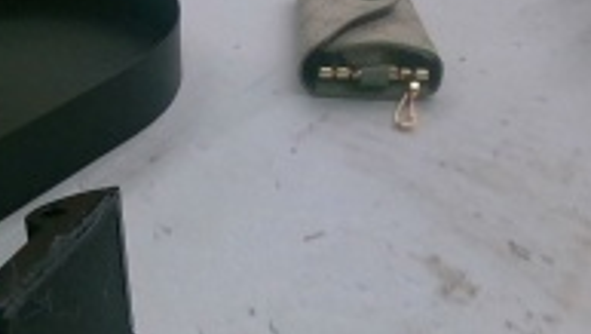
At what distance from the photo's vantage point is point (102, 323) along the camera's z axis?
9.2 cm

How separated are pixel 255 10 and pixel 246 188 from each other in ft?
0.520

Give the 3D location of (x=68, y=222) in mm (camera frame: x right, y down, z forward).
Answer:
(-31, 8, 90)

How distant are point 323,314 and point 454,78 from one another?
0.171m

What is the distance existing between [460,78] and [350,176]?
10.4 centimetres

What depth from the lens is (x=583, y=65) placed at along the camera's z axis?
34.4 cm

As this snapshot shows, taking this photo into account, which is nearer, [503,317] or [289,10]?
[503,317]

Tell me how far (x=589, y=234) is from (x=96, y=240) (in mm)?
199

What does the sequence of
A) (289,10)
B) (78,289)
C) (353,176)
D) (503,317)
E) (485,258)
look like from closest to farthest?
(78,289) < (503,317) < (485,258) < (353,176) < (289,10)

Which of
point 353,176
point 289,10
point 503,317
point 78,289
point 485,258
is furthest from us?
point 289,10

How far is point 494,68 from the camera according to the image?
0.336 m

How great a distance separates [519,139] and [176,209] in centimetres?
15.0

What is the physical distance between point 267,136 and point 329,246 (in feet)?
0.224

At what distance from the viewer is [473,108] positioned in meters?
0.303

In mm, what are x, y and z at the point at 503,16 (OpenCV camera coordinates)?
(120, -86, 387)

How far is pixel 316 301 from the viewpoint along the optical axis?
20.1 centimetres

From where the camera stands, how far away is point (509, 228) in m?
0.238

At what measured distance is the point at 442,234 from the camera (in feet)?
0.760

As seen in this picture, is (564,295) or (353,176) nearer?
(564,295)

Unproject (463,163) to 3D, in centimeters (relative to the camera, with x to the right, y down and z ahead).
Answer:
(6.8, -0.1, 26.7)

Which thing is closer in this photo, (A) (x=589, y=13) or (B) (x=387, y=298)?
(B) (x=387, y=298)

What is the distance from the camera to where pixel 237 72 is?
314 mm

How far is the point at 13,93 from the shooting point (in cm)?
28.0
